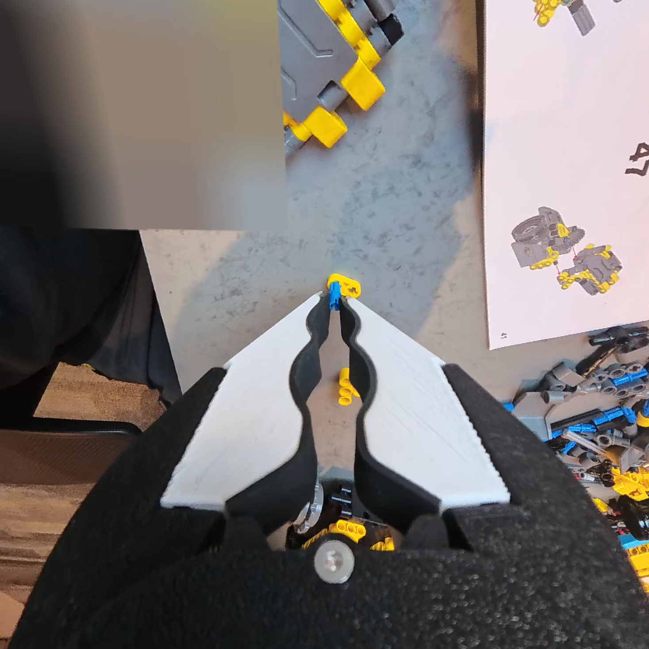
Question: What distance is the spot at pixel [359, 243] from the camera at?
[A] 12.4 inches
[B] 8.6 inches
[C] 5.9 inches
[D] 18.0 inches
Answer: C

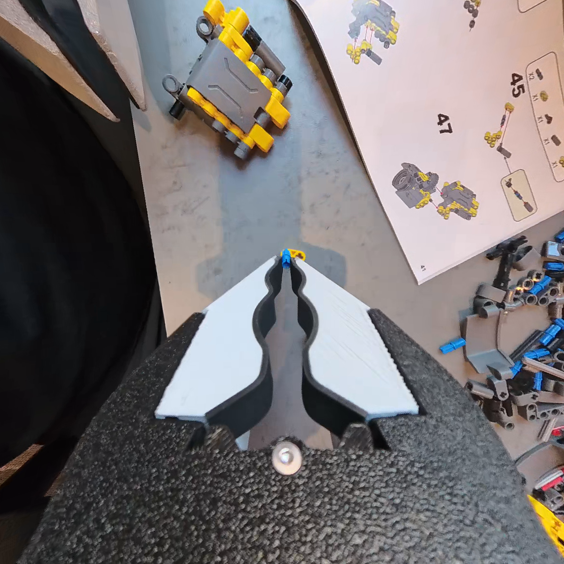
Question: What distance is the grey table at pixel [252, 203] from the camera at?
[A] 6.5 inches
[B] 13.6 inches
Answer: A

